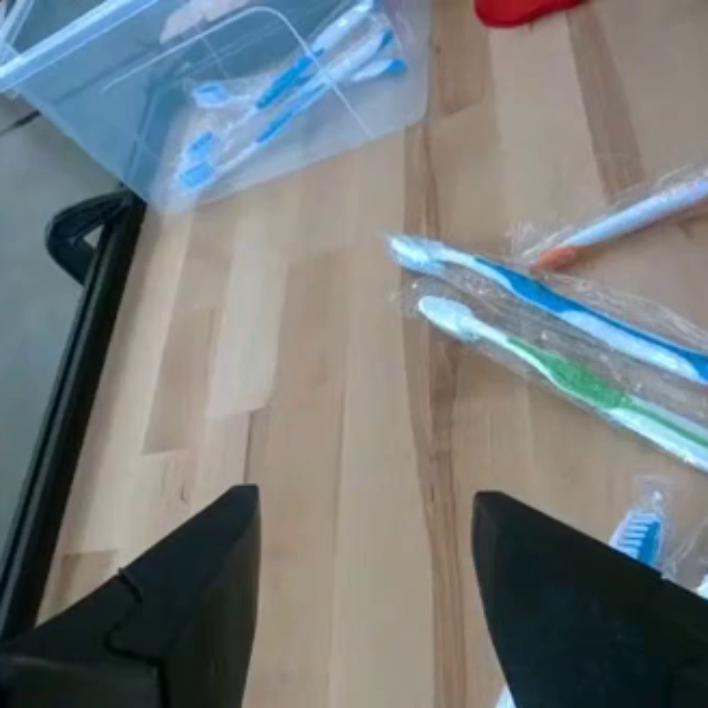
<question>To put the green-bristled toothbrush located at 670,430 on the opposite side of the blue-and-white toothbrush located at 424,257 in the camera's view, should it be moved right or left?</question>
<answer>left</answer>
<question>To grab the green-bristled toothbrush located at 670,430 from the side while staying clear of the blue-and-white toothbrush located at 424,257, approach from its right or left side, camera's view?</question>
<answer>right</answer>
